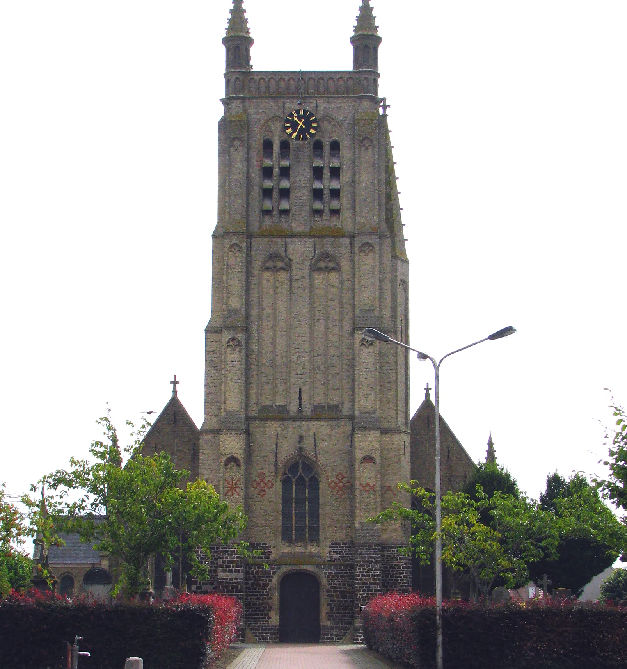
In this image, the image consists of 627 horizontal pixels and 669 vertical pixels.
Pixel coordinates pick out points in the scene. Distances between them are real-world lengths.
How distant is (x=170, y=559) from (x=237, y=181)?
686 inches

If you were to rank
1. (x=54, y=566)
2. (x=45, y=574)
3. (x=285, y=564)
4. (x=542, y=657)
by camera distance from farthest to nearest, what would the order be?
(x=54, y=566), (x=285, y=564), (x=45, y=574), (x=542, y=657)

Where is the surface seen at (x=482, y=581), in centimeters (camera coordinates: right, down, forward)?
(666, 973, 4300)

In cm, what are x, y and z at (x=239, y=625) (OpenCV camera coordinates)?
(-276, 1086, 4057)

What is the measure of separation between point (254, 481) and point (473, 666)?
19.7m

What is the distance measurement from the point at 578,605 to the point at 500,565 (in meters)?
11.8

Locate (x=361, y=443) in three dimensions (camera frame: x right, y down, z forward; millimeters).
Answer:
(1916, 4371, 43536)

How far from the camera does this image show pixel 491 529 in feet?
121

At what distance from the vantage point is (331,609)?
42848 mm

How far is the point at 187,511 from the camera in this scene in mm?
34448

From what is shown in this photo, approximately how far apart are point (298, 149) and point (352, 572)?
702 inches

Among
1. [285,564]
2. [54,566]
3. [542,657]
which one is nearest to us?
[542,657]

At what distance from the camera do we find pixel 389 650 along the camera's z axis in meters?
30.2

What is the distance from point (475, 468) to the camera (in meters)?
48.6

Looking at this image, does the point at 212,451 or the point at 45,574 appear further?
the point at 212,451

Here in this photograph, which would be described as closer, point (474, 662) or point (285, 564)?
point (474, 662)

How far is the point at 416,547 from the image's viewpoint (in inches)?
1784

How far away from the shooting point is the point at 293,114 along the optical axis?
46.8 m

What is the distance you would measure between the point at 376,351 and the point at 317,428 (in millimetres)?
3951

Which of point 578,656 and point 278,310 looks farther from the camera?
point 278,310

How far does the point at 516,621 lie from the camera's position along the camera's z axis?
25146mm

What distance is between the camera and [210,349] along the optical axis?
44775 mm

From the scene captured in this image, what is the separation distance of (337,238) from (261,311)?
448 cm
